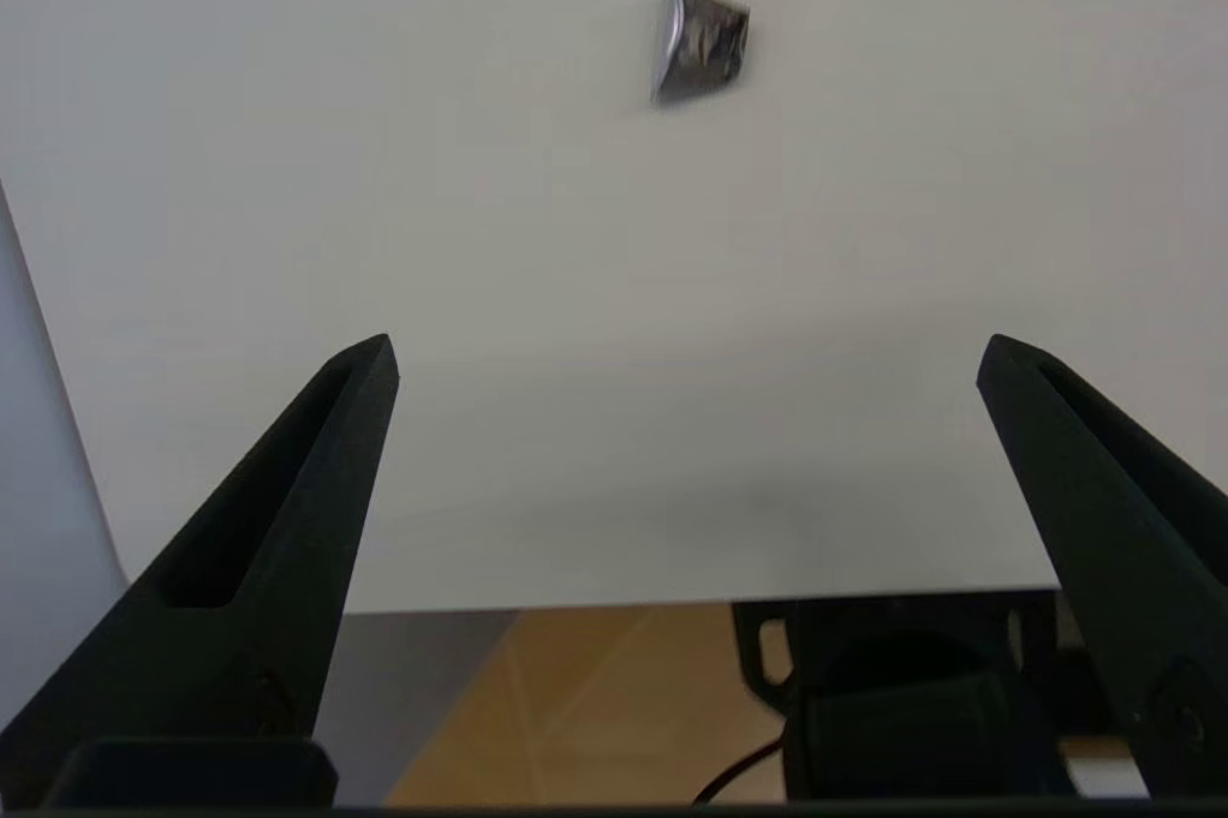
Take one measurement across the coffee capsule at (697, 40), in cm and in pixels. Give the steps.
Physical span ≈ 2.6 cm
Edges: (657, 36), (745, 45)
Span in pixels = √((745 - 657)² + (45 - 36)²) = 88 px
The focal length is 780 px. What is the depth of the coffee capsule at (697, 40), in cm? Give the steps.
Distance = focal length · physical span / span in pixels = 780 · 2.6 / 88 = 23.0 cm
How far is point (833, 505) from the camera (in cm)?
26.2
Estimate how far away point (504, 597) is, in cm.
30.0
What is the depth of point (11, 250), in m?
0.322
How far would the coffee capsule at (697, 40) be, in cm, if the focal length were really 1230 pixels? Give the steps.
Distance = focal length · physical span / span in pixels = 1230 · 2.6 / 88 = 36.3 cm
